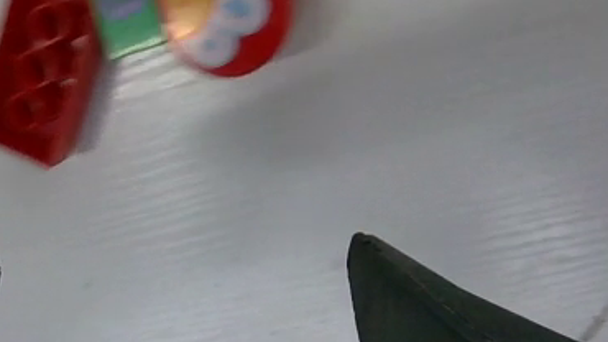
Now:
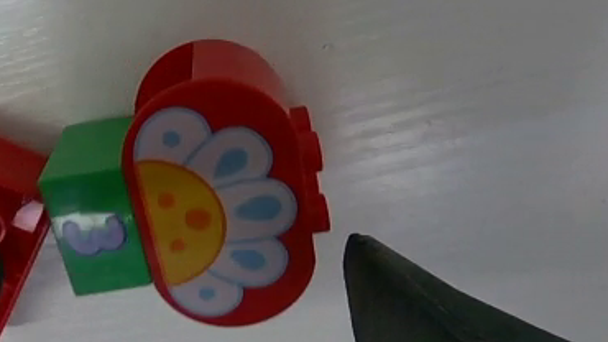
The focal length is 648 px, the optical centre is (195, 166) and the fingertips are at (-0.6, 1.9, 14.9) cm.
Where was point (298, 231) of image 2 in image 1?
out of view
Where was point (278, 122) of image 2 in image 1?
out of view
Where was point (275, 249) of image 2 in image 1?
out of view
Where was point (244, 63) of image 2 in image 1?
out of view
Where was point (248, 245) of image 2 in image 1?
out of view
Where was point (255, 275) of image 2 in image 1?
[243, 23]
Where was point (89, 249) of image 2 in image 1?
[117, 13]
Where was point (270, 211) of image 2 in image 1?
out of view
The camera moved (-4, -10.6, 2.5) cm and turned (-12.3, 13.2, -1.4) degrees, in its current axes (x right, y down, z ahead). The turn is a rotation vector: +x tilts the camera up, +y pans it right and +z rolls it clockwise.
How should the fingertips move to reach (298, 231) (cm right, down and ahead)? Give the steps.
Match in image 1: out of view, so can't triangulate
Depth by eye ≈ 14.4 cm
Right of the camera = (x − centre x) × depth ÷ focal length = (298 − 195) × 14.4 ÷ 648 = 2.3 cm
Down from the camera = (y − centre y) × depth ÷ focal length = (231 − 166) × 14.4 ÷ 648 = 1.4 cm
Offset = (right, down, depth) − fingertips = (2.3, 1.4, 14.4) − (-0.6, 1.9, 14.9) = (2.9, -0.5, -0.5) cm
Would the fingertips close on that exact spot? maybe
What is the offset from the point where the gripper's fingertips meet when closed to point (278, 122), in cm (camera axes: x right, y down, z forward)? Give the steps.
Match in image 1: out of view, so can't triangulate
Depth by eye ≈ 13.3 cm
Right of the camera = (x − centre x) × depth ÷ focal length = (278 − 195) × 13.3 ÷ 648 = 1.7 cm
Down from the camera = (y − centre y) × depth ÷ focal length = (122 − 166) × 13.3 ÷ 648 = -0.9 cm
Offset = (right, down, depth) − fingertips = (1.7, -0.9, 13.3) − (-0.6, 1.9, 14.9) = (2.3, -2.8, -1.6) cm
Would the fingertips close on that exact spot? no
